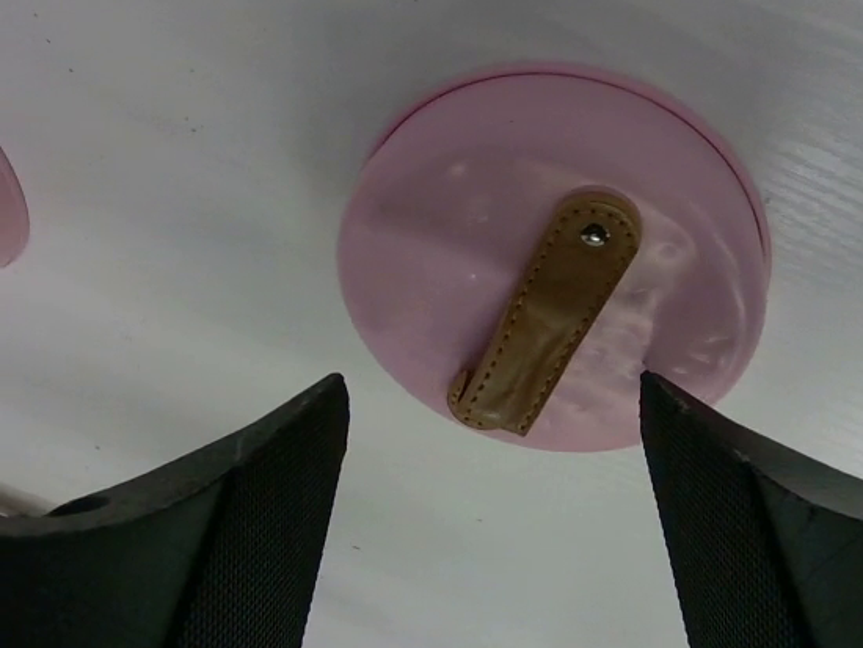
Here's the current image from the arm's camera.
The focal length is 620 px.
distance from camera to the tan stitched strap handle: 5 inches.
